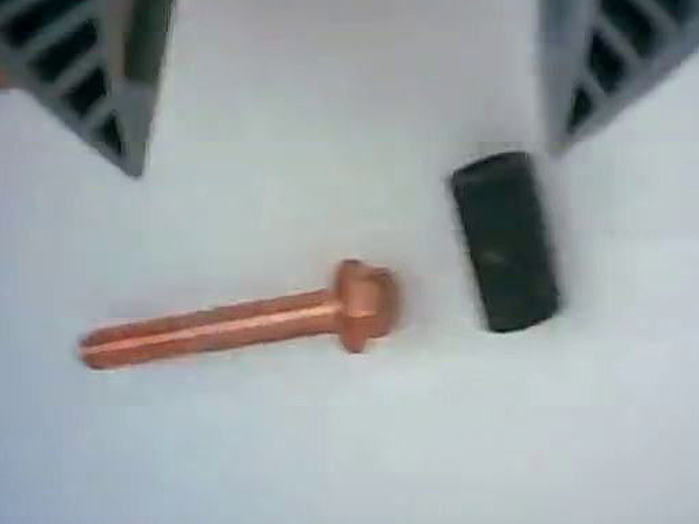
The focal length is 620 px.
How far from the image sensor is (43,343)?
0.235m

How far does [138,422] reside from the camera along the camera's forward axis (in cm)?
23.1

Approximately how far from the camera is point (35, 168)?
25.1cm

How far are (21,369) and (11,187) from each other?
0.074m

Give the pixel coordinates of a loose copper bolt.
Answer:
[241,322]

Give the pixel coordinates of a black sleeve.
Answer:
(502, 239)

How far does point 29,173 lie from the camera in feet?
0.822

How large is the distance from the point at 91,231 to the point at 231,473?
0.365 ft

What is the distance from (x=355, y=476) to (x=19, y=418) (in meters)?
0.126

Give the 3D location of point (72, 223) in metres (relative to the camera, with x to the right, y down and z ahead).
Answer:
(-0.113, -0.016, 0.249)

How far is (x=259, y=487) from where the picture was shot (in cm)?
23.4

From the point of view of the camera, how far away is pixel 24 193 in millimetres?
249

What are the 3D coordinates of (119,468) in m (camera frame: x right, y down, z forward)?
(-0.085, 0.076, 0.226)

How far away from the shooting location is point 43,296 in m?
0.241

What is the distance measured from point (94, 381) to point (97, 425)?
16 mm

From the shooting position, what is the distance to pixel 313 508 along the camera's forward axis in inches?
9.20
